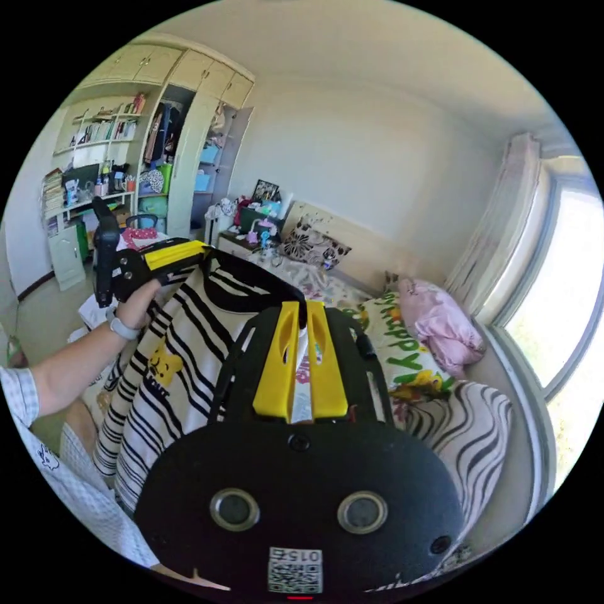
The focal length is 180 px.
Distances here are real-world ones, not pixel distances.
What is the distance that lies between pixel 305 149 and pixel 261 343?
9.437 feet

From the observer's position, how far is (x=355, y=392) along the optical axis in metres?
0.07

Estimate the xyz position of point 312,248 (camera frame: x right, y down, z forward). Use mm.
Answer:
(123, -733, 2068)

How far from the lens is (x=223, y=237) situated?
86.77 inches

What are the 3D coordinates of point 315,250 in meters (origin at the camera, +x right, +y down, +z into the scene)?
(0.161, -0.710, 2.069)

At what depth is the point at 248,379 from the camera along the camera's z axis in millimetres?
70

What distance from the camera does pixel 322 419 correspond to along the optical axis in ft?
0.19

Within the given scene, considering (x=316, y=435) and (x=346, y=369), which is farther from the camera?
(x=346, y=369)

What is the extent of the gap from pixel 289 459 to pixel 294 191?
109.00 inches

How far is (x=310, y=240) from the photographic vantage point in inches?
81.66

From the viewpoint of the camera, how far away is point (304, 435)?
0.154ft

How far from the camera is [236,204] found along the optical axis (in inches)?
87.81

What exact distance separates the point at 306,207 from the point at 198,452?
2628mm

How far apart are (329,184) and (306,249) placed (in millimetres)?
981

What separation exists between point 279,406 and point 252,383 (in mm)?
15

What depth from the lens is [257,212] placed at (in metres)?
2.12

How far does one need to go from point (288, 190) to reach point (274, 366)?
9.103ft

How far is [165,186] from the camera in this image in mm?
1731

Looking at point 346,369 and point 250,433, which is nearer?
point 250,433

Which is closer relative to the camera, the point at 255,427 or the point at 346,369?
the point at 255,427

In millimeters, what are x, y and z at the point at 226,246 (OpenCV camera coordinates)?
(-1022, -847, 2194)
